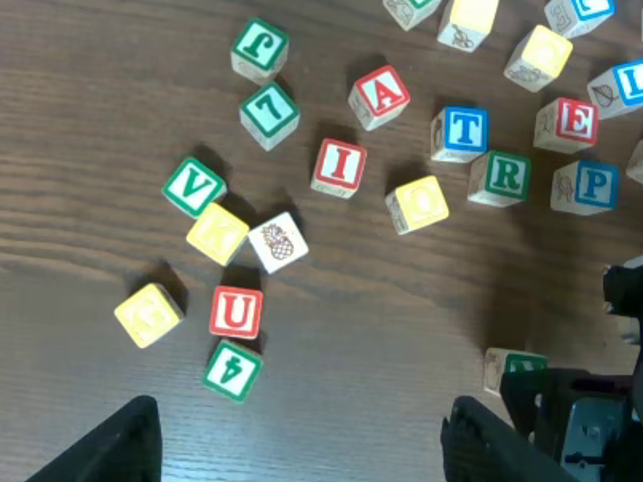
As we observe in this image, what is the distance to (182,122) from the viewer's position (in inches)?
14.37

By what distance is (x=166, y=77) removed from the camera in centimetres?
36.7

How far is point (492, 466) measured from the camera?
74 mm

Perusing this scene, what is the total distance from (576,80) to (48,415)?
452 millimetres

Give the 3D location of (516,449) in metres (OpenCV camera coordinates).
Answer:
(0.027, 0.029, 0.073)

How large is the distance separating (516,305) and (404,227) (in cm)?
10.4

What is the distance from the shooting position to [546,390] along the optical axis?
0.27m

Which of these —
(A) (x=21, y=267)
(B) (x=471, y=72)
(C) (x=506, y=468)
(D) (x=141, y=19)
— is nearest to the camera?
(C) (x=506, y=468)

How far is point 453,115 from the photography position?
1.171 feet

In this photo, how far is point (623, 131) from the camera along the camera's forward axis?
15.95 inches

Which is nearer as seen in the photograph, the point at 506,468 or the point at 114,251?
the point at 506,468

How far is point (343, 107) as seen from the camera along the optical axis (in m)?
0.38

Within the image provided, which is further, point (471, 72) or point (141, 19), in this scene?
point (471, 72)

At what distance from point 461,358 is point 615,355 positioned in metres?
0.12

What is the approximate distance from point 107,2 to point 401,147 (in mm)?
238

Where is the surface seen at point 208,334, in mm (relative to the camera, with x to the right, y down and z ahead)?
(-78, 64, 352)

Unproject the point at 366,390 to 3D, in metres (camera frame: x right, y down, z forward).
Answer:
(0.031, 0.104, 0.362)

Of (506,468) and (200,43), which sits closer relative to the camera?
(506,468)

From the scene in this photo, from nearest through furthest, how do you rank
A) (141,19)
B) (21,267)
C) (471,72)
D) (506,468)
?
(506,468) < (21,267) < (141,19) < (471,72)

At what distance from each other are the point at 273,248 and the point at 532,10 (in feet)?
0.91

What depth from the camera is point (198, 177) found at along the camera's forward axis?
1.089 ft

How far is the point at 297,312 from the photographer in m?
0.36

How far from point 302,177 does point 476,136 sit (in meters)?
0.12
